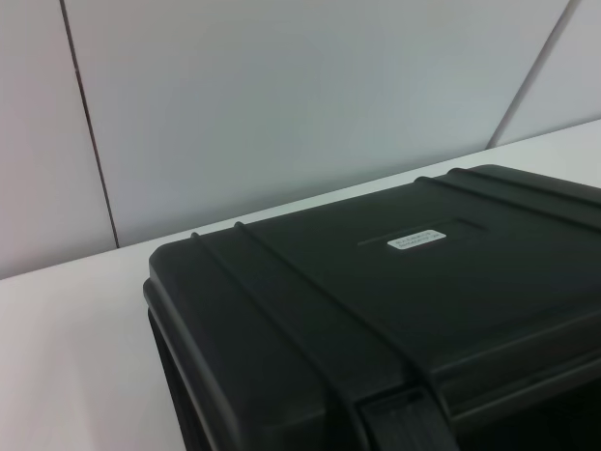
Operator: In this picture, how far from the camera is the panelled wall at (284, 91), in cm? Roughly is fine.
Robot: Its depth is about 51cm.
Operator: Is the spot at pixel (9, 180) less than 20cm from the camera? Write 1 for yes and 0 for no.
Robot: 0
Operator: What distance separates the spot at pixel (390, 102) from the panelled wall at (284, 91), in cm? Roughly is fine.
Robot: Just about 13cm.
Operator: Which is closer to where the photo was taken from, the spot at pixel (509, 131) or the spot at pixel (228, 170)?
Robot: It looks like the spot at pixel (228, 170) is nearer.
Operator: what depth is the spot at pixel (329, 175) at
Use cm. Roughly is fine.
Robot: Approximately 64cm.
